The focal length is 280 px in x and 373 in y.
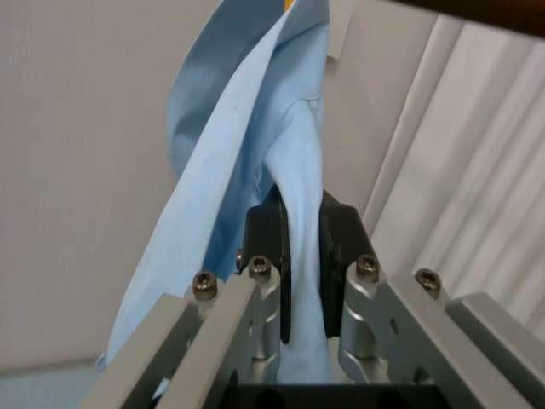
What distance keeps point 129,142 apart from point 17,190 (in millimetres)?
162

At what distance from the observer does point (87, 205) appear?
442 mm

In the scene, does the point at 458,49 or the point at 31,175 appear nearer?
the point at 31,175

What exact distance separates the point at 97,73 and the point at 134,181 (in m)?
0.131

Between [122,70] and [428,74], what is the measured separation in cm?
59.3

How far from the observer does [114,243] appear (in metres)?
0.482

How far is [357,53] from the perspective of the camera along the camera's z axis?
54.7 centimetres

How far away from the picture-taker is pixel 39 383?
52.1 cm

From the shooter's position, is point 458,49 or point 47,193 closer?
point 47,193

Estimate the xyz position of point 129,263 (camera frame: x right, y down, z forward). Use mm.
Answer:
(-258, 79, 506)

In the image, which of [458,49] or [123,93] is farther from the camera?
[458,49]

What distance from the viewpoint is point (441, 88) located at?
58.6cm

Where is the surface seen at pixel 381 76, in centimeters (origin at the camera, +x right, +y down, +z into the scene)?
(23.8, -20.8, 58.7)

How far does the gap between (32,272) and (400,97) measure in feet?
2.494

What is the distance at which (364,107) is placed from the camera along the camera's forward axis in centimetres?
60.9

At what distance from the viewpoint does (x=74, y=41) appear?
365 millimetres

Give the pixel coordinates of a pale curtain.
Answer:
(443, 170)

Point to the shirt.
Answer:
(247, 144)

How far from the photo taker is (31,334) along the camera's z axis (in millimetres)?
492
